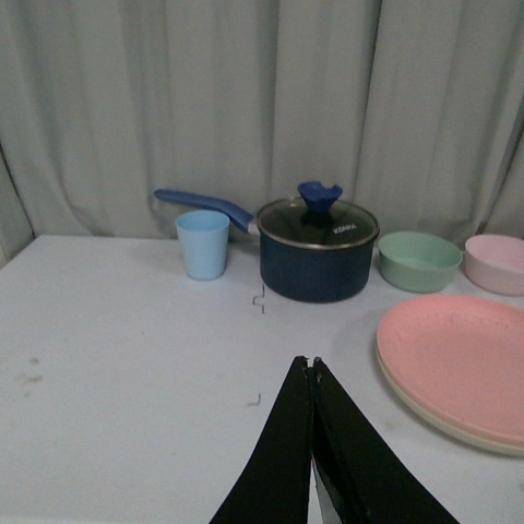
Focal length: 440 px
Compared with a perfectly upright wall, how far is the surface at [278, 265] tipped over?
6°.
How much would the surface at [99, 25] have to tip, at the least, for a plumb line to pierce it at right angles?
87°.
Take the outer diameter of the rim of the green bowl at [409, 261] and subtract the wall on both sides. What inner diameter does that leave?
11.7 cm.
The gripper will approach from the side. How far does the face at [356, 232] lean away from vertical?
78°.
